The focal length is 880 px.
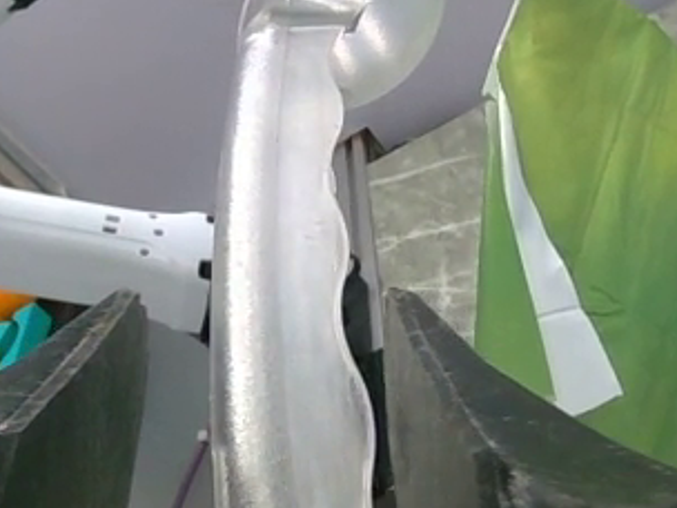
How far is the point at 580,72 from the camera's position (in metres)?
0.224

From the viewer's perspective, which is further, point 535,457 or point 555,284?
point 555,284

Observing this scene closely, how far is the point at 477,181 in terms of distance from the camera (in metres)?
0.709

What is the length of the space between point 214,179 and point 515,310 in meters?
0.700

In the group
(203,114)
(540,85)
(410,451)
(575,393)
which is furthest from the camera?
(203,114)

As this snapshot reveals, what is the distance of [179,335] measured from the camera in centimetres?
78.7

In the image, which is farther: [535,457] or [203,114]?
[203,114]

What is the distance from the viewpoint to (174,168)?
859 mm

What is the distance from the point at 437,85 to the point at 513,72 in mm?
604

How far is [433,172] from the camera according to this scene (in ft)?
2.458

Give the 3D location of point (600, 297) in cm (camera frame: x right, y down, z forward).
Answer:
(6.1, 1.0, 20.9)

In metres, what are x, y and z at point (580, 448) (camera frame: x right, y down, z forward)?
(0.022, 0.018, 0.084)

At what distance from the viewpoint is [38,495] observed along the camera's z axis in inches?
3.50

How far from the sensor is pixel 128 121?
824 millimetres

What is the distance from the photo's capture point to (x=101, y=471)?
11.5cm

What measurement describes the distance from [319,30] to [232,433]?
0.090 meters

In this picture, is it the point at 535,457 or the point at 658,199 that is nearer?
the point at 535,457

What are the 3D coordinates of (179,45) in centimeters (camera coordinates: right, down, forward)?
(-14.4, -18.8, 77.4)

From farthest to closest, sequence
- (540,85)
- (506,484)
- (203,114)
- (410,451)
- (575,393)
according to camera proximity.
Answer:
(203,114) → (540,85) → (575,393) → (410,451) → (506,484)

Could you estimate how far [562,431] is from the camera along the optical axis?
3.51 inches

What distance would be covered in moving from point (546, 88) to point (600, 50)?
0.022 meters

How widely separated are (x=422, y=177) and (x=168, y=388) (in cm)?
28.1

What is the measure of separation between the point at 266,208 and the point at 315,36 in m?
0.049
